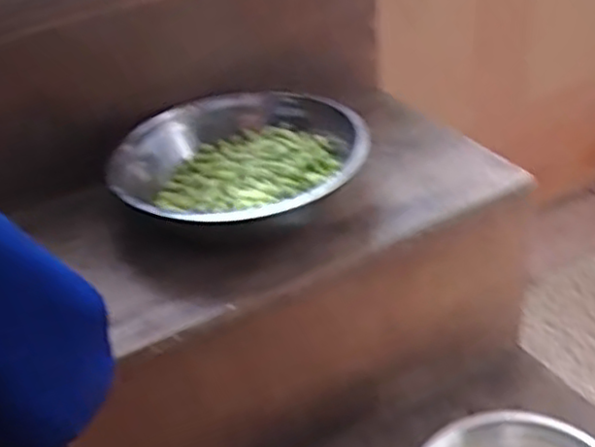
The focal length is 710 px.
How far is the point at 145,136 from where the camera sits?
744 mm

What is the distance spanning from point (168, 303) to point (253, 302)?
2.99 inches

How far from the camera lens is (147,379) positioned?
0.576m

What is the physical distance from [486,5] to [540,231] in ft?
1.554

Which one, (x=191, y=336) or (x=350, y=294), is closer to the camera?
(x=191, y=336)

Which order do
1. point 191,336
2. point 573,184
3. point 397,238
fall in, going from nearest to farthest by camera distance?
1. point 191,336
2. point 397,238
3. point 573,184

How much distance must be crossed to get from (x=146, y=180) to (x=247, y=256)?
0.189 metres

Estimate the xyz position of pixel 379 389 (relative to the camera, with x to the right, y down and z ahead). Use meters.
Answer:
(0.087, 0.176, 0.748)

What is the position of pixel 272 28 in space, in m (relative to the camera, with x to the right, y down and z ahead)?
(-0.029, -0.221, 0.805)

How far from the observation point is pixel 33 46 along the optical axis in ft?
2.291

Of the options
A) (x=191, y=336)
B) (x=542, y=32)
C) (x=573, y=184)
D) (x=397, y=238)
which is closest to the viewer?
(x=191, y=336)

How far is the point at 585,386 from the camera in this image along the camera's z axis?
1119mm

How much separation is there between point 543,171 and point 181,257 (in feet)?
3.001

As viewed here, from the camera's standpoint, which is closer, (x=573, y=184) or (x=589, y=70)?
(x=589, y=70)

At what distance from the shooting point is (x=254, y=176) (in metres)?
0.705

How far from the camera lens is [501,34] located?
4.023 feet

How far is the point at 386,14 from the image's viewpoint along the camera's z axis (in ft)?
3.597

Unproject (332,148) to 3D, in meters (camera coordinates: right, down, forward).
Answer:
(0.037, -0.079, 0.746)

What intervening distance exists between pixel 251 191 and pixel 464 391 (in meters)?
0.332

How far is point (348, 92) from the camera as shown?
0.901 metres

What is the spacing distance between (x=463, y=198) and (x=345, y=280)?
0.151 meters

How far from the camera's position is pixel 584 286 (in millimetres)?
1281

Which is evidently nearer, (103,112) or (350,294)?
(350,294)
